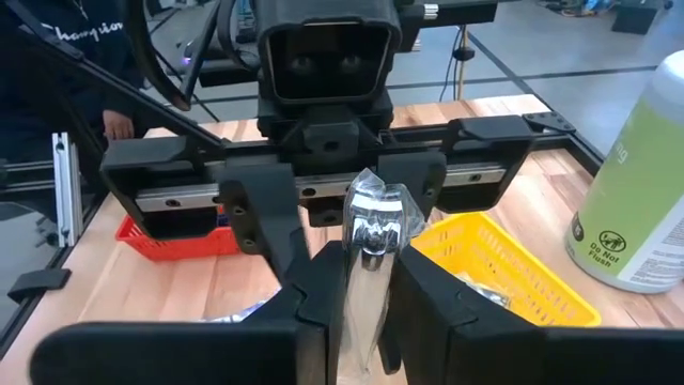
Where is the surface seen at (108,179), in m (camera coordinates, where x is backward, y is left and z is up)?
(-0.136, 0.091, 0.006)

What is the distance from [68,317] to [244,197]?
373 mm

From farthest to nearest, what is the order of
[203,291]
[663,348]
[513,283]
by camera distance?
[203,291] > [513,283] > [663,348]

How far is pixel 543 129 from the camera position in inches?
21.82

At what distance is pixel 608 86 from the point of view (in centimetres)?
244.8

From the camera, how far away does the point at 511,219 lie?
44.2cm

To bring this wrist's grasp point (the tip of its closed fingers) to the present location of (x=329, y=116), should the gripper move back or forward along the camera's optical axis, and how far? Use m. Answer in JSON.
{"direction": "forward", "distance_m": 0.042}

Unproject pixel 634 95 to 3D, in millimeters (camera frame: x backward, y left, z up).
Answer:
(-2321, -1993, 665)

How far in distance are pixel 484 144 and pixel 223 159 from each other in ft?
0.406

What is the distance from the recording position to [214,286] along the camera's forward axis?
1.290 feet

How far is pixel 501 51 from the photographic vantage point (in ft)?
9.758

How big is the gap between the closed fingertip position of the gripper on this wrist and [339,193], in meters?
0.062

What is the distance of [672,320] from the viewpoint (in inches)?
13.10

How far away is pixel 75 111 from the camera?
0.450m

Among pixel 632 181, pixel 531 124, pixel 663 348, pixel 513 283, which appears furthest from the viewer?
pixel 531 124

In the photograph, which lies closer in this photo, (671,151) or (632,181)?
(671,151)

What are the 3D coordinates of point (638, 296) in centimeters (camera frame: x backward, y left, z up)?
(-35.3, -30.7, -10.5)

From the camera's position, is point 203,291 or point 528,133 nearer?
point 528,133

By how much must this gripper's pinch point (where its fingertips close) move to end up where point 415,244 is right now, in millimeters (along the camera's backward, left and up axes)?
(-256, -69, -34)

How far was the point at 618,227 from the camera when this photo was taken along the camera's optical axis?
0.326 m

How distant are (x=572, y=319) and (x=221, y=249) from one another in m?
0.365

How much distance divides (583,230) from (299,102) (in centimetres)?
36.1

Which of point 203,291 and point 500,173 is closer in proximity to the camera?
point 500,173

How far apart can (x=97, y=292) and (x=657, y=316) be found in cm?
59.2

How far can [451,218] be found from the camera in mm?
374

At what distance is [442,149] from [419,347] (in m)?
0.116

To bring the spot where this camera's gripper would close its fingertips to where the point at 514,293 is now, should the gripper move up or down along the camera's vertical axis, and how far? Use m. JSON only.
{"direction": "down", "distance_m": 0.082}
